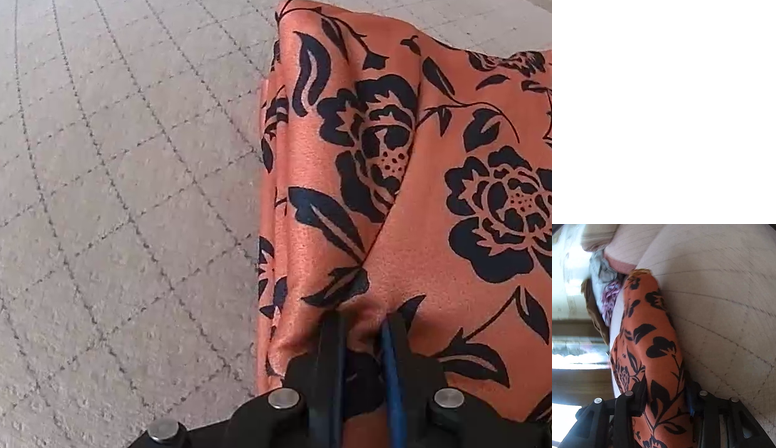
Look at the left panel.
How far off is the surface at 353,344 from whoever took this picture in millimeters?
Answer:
Judging by eye, the surface at 353,344 is 112 millimetres from the camera.
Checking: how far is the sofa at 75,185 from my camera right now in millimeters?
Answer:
From the viewpoint of this photo, the sofa at 75,185 is 180 millimetres away.
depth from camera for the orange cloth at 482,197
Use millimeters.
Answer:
The range from the camera to the orange cloth at 482,197 is 147 millimetres.
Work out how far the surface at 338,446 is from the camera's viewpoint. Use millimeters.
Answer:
Seen from the camera, the surface at 338,446 lies at a depth of 68 millimetres.
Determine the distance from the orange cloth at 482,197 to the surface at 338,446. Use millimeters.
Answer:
The orange cloth at 482,197 and the surface at 338,446 are 124 millimetres apart.
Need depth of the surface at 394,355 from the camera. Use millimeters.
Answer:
Judging by eye, the surface at 394,355 is 93 millimetres from the camera.
